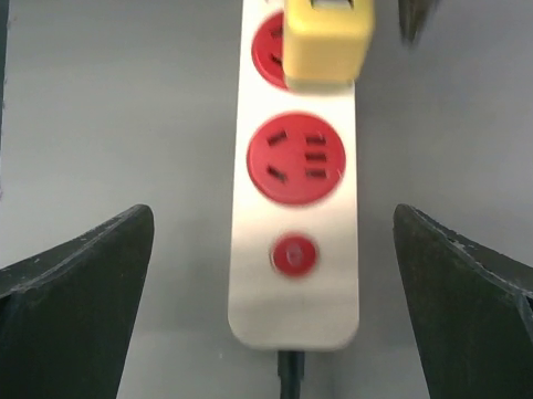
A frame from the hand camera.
Q1. How far is the yellow plug located at column 328, row 0 from where the picture was taken in cm? A rough figure will do. Don't use digits.
A1. thirteen centimetres

Q2. Is there a white power strip in this image?
A2. yes

